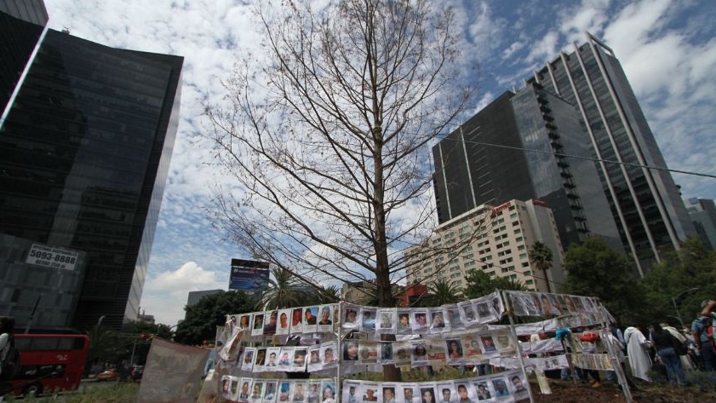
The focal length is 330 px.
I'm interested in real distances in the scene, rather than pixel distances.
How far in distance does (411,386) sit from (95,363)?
65342mm

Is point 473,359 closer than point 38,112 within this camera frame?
Yes

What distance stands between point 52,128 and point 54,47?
72.1 ft

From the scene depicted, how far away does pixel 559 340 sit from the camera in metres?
6.07

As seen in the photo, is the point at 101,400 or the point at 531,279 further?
the point at 531,279

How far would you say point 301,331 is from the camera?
5.47 meters

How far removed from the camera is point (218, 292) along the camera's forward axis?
4456cm

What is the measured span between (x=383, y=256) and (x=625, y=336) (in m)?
6.66

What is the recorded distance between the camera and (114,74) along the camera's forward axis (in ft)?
250

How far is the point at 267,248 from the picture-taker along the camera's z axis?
18.5 ft

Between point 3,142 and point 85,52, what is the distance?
1069 inches

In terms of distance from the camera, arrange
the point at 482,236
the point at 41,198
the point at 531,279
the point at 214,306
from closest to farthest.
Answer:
1. the point at 482,236
2. the point at 214,306
3. the point at 41,198
4. the point at 531,279

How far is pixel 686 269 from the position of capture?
4581 cm

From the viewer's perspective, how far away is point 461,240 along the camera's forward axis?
5.74 meters

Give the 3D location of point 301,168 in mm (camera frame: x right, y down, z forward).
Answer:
(-1051, -624, 6168)

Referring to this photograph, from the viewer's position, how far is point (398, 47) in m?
6.82

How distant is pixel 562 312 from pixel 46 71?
97988 millimetres

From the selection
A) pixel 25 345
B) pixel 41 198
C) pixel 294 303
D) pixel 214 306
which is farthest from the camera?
pixel 41 198

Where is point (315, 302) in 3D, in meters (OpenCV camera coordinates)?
(-4.11, 9.73, 31.88)

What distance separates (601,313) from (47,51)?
10304 cm

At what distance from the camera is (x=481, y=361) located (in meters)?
4.81

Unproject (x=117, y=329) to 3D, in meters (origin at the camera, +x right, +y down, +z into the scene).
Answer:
(-44.11, 23.47, 60.32)

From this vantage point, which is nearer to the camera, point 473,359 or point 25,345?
point 473,359
